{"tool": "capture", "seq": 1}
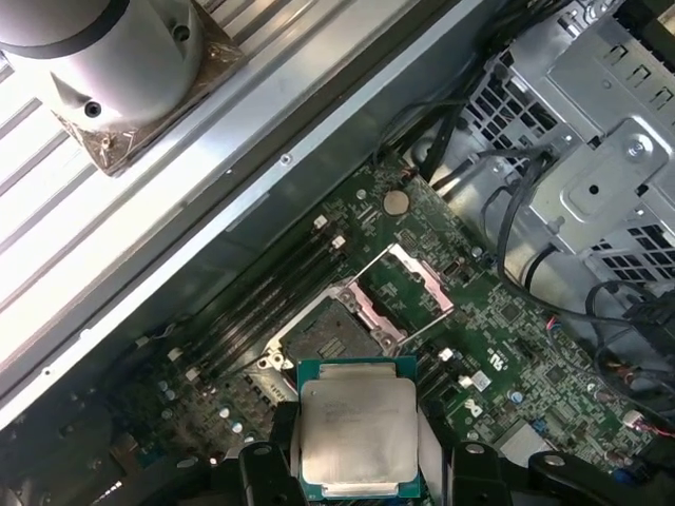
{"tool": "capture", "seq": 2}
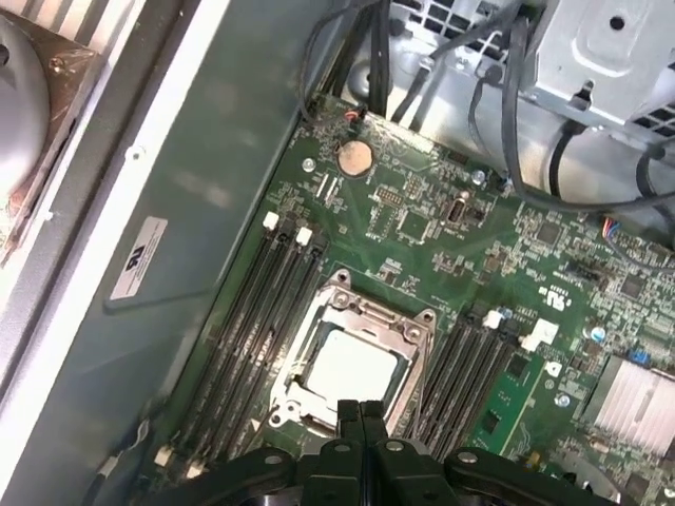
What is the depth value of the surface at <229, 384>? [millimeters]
249 millimeters

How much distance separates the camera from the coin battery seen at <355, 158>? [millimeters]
243 millimeters

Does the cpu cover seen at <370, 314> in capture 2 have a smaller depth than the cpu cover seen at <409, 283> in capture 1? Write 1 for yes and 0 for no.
1

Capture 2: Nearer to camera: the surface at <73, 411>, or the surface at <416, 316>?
the surface at <73, 411>

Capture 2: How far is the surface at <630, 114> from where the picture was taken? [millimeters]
165 millimeters

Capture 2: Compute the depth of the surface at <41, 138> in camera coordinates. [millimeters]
267 millimeters

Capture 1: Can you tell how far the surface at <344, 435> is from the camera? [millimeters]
153 millimeters

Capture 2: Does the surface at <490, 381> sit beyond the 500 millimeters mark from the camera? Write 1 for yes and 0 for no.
0

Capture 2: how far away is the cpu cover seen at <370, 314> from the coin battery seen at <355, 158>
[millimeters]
91 millimeters

